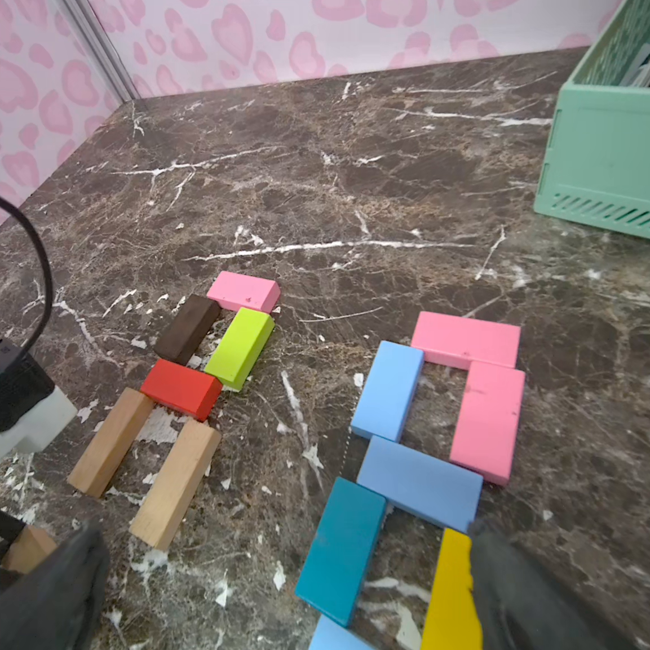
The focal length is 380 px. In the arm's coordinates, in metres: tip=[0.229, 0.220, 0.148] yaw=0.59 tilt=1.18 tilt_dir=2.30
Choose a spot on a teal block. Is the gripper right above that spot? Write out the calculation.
Teal block: pixel (341, 551)
Where the gripper would land: (370, 605)
Error right in the picture: about -0.009 m
Error up in the picture: about 0.021 m
Picture right, in the arm's axes = (cos(yaw), sin(yaw)) = (cos(0.59), sin(0.59)) = (0.831, 0.556)
Picture up, in the arm's axes = (-sin(yaw), cos(yaw)) = (-0.556, 0.831)
Move = error right * picture right + error up * picture up = -0.009 * (0.831, 0.556) + 0.021 * (-0.556, 0.831) = (-0.019, 0.012) m
Goal = tip + move = (0.229, 0.220) + (-0.019, 0.012) = (0.210, 0.232) m
Distance to move = sqrt((-0.019)^2 + 0.012^2) = 0.022 m
Lined up (within 0.02 m)? 0.022 >= 0.02, so no
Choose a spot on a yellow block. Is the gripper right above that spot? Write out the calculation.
Yellow block: pixel (451, 597)
Where the gripper would land: (370, 605)
Error right in the picture: about 0.040 m
Error up in the picture: about 0.001 m
Picture right, in the arm's axes = (cos(yaw), sin(yaw)) = (cos(0.59), sin(0.59)) = (0.831, 0.556)
Picture up, in the arm's axes = (-sin(yaw), cos(yaw)) = (-0.556, 0.831)
Move = error right * picture right + error up * picture up = 0.040 * (0.831, 0.556) + 0.001 * (-0.556, 0.831) = (0.033, 0.023) m
Goal = tip + move = (0.229, 0.220) + (0.033, 0.023) = (0.262, 0.243) m
Distance to move = sqrt(0.033^2 + 0.023^2) = 0.040 m
Lined up (within 0.02 m)? 0.040 >= 0.02, so no
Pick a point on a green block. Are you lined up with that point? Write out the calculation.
Green block: pixel (241, 348)
Where the gripper would land: (370, 605)
Error right in the picture: about -0.076 m
Error up in the picture: about 0.154 m
Picture right, in the arm's axes = (cos(yaw), sin(yaw)) = (cos(0.59), sin(0.59)) = (0.831, 0.556)
Picture up, in the arm's axes = (-sin(yaw), cos(yaw)) = (-0.556, 0.831)
Move = error right * picture right + error up * picture up = -0.076 * (0.831, 0.556) + 0.154 * (-0.556, 0.831) = (-0.149, 0.086) m
Goal = tip + move = (0.229, 0.220) + (-0.149, 0.086) = (0.080, 0.306) m
Distance to move = sqrt((-0.149)^2 + 0.086^2) = 0.172 m
Lined up (within 0.02 m)? 0.172 >= 0.02, so no
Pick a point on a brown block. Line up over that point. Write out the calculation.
Brown block: pixel (187, 328)
Where the gripper would land: (370, 605)
Error right in the picture: about -0.127 m
Error up in the picture: about 0.184 m
Picture right, in the arm's axes = (cos(yaw), sin(yaw)) = (cos(0.59), sin(0.59)) = (0.831, 0.556)
Picture up, in the arm's axes = (-sin(yaw), cos(yaw)) = (-0.556, 0.831)
Move = error right * picture right + error up * picture up = -0.127 * (0.831, 0.556) + 0.184 * (-0.556, 0.831) = (-0.208, 0.082) m
Goal = tip + move = (0.229, 0.220) + (-0.208, 0.082) = (0.021, 0.302) m
Distance to move = sqrt((-0.208)^2 + 0.082^2) = 0.224 m
Lined up before the move (within 0.02 m)? 0.224 >= 0.02, so no
